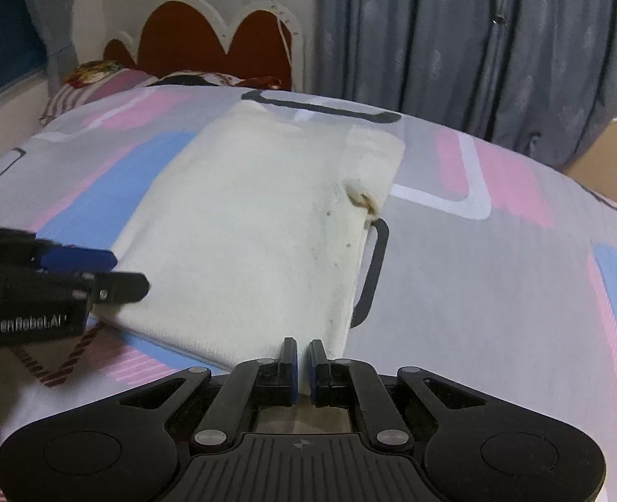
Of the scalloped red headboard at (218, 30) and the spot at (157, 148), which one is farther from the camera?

scalloped red headboard at (218, 30)

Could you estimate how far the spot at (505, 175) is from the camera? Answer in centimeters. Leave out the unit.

32.6

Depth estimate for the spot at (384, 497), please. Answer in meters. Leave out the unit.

0.038

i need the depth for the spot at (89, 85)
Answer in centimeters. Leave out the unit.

104.8

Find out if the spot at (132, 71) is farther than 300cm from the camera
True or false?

False

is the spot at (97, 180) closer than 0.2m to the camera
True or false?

False

